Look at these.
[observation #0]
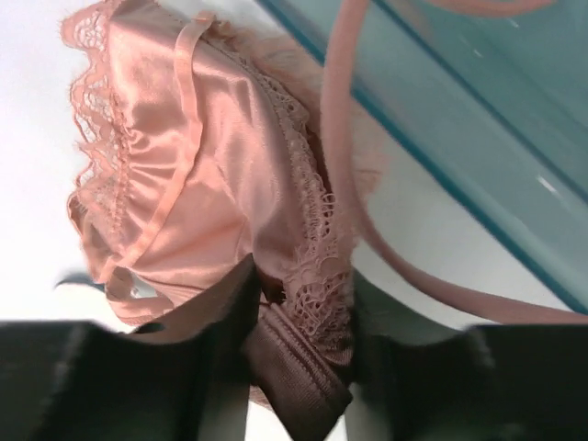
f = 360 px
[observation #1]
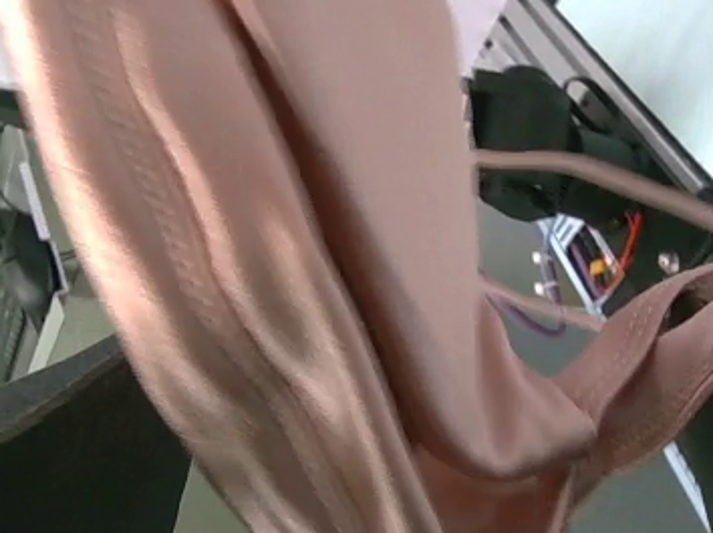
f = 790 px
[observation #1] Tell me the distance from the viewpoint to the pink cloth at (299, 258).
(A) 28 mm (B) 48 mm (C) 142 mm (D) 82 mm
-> D
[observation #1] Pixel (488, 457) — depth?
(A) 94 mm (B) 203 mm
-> A
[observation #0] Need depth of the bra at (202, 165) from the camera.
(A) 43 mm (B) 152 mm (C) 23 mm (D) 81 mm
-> B
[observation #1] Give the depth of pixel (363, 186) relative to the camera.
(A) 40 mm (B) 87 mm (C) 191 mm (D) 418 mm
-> B
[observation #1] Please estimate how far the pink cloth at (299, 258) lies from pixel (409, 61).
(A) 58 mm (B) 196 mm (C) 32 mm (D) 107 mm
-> C
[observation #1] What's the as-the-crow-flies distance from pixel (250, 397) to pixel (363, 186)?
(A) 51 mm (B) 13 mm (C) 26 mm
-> C
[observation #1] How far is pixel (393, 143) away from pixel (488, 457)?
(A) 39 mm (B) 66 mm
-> A
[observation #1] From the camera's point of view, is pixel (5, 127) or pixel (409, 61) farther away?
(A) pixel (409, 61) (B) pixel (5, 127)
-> B
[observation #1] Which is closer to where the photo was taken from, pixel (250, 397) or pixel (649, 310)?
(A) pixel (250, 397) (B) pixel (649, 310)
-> A
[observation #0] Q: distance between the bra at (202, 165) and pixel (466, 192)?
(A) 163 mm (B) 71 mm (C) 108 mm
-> C
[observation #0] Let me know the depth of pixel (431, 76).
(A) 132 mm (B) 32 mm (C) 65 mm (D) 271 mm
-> A
